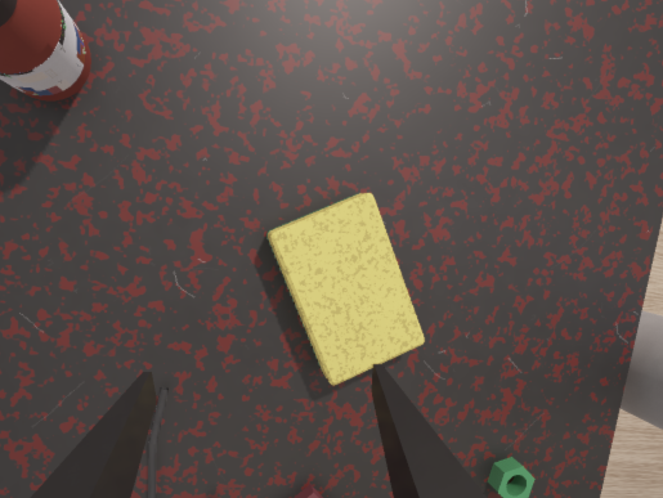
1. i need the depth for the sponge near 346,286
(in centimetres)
29.8 cm
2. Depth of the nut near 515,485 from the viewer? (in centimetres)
36.6 cm
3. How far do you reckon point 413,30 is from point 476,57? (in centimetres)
4.6 cm
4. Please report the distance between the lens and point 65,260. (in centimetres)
27.8 cm
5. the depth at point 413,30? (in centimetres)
31.9 cm
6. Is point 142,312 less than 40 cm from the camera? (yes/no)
yes
